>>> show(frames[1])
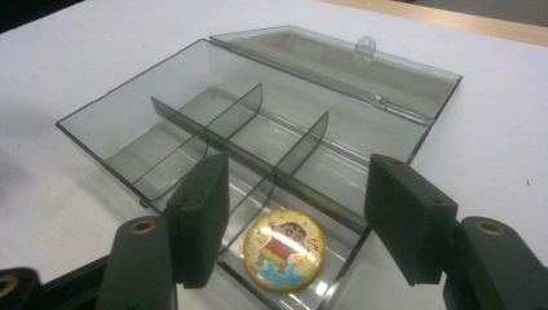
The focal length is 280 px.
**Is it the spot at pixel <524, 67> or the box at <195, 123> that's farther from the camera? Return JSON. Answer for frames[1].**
{"estimate": "spot at pixel <524, 67>"}

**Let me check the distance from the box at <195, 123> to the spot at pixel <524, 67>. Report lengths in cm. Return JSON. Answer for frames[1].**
{"estimate_cm": 29.4}

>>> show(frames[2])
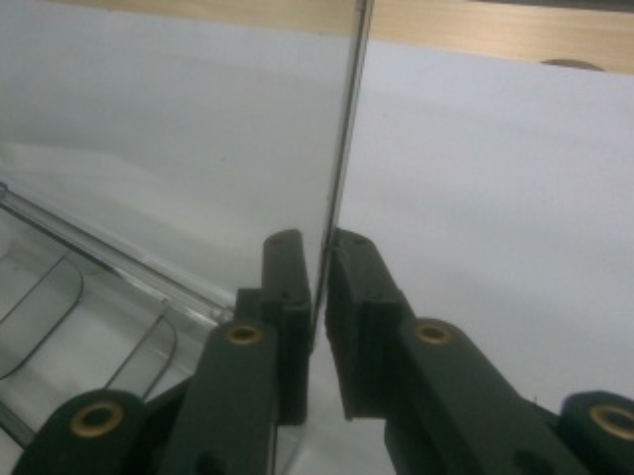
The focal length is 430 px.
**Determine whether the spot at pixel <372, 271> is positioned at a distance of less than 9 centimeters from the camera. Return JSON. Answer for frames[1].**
{"estimate": false}

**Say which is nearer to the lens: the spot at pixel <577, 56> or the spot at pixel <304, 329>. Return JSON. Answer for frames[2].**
{"estimate": "spot at pixel <304, 329>"}

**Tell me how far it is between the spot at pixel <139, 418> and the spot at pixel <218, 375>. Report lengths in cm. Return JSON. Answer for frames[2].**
{"estimate_cm": 1.2}

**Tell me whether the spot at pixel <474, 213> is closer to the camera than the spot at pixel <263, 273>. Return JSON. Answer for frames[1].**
{"estimate": false}

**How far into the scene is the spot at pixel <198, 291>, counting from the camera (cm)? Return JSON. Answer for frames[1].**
{"estimate_cm": 14.5}

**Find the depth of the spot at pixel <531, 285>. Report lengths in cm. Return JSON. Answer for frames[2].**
{"estimate_cm": 17.9}

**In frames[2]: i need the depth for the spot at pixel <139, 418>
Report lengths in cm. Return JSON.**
{"estimate_cm": 5.3}

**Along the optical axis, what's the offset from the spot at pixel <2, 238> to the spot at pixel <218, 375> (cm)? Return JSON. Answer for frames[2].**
{"estimate_cm": -15.6}

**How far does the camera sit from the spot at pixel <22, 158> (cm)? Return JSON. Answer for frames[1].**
{"estimate_cm": 21.3}

